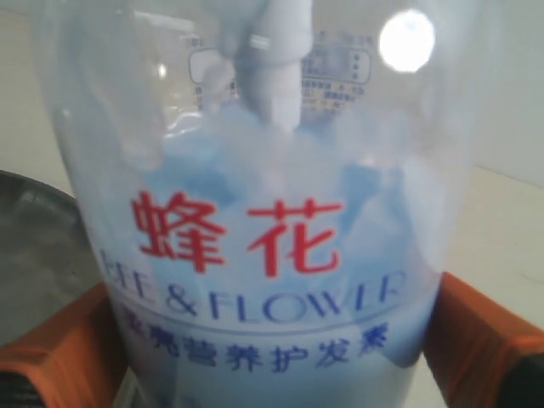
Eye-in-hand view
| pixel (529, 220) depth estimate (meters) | 0.366 |
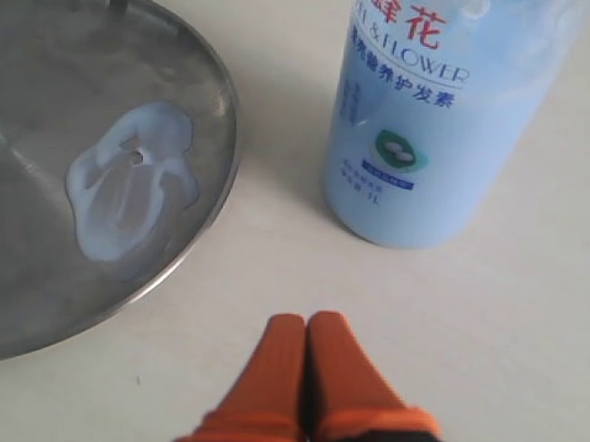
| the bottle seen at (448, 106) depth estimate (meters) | 0.230 |
